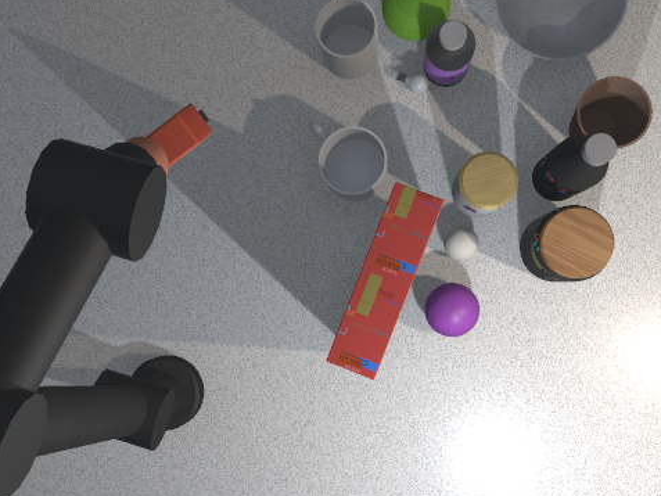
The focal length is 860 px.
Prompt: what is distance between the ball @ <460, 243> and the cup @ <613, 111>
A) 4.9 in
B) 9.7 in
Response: B

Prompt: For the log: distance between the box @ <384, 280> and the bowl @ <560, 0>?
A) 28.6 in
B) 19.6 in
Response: B

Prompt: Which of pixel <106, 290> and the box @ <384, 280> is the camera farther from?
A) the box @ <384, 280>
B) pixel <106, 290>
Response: B

